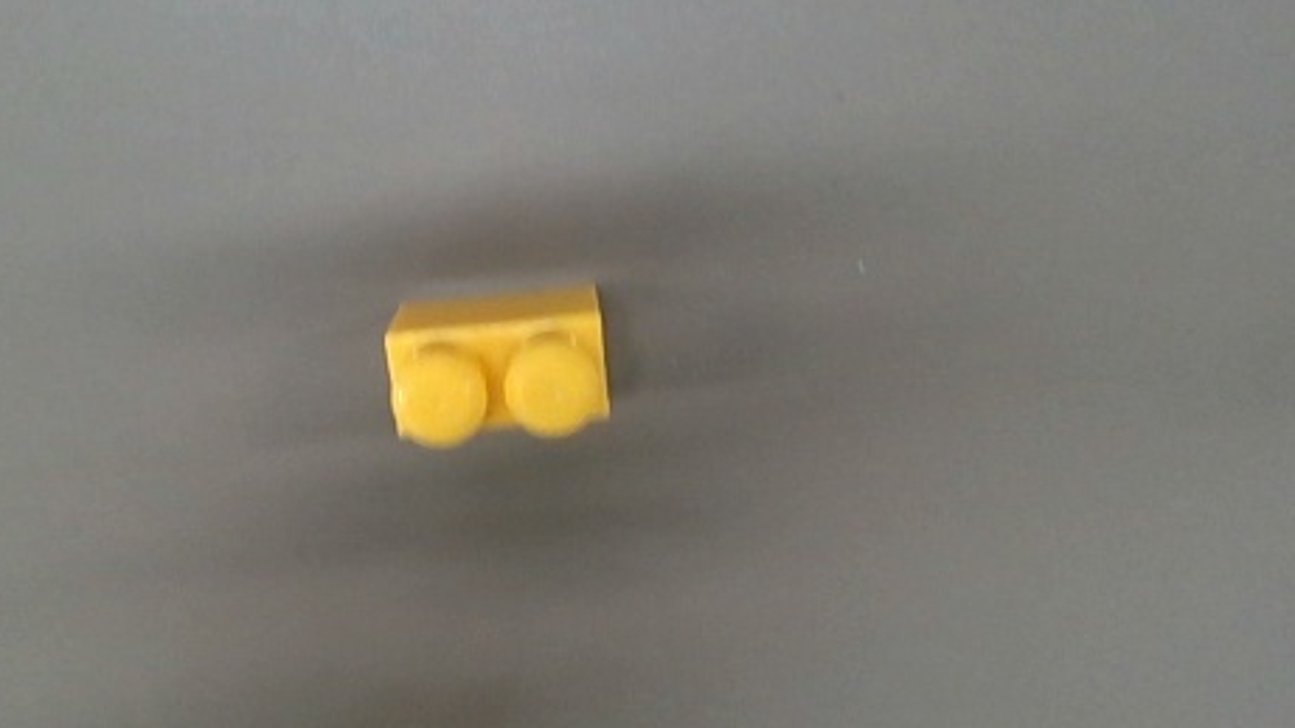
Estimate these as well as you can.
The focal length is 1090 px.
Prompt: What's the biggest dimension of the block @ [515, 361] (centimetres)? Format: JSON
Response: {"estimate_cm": 6.0}

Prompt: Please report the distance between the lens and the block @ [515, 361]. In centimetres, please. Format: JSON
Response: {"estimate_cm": 30.5}

